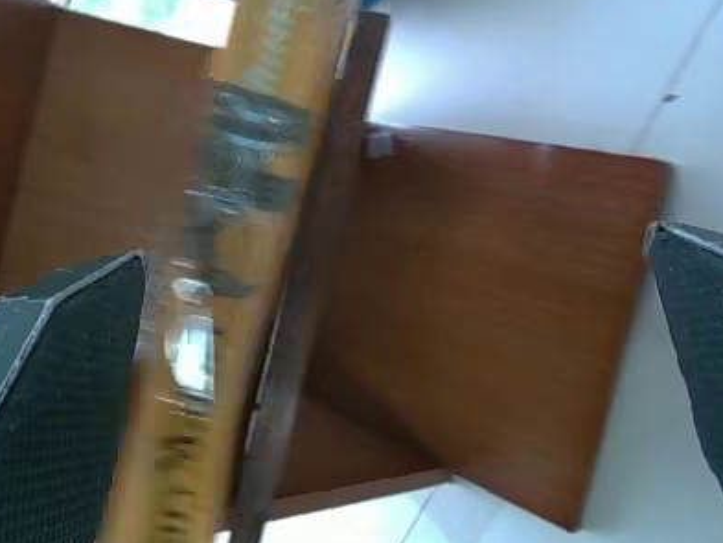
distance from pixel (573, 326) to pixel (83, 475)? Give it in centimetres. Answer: roughly 27.3 centimetres
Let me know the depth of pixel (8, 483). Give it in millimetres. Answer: roughly 65 millimetres
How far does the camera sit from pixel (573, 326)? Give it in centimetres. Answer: roughly 32.3 centimetres
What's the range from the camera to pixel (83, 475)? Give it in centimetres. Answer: roughly 7.9 centimetres
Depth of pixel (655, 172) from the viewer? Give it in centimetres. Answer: roughly 30.5 centimetres
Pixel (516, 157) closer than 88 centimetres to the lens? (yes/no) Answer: yes
